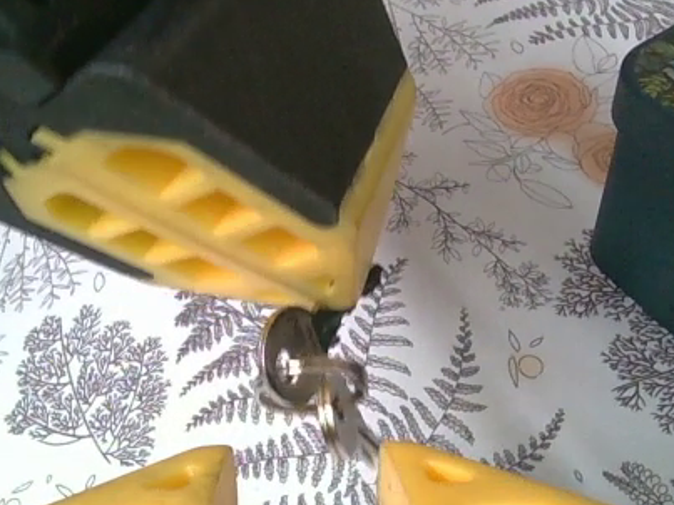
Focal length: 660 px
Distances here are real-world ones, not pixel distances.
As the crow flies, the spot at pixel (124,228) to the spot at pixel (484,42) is 236 mm.
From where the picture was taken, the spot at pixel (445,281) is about 225 mm away.
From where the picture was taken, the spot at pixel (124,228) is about 97 mm away.
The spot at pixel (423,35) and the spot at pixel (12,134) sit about 257 mm from each other.
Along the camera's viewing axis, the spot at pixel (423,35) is 303 mm out.
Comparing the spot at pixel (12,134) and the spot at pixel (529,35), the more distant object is the spot at pixel (529,35).
